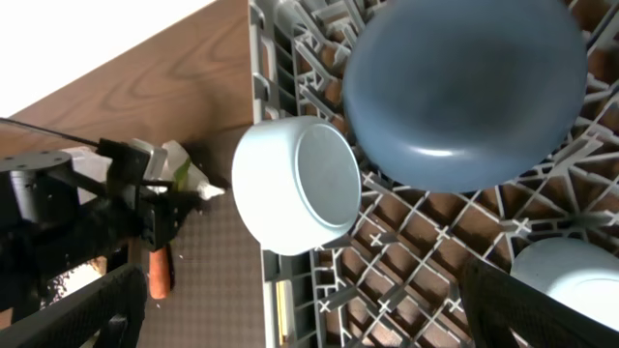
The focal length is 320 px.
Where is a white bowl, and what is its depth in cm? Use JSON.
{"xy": [295, 169], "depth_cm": 21.1}
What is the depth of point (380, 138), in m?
0.27
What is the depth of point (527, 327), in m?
0.07
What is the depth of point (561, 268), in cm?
18.9
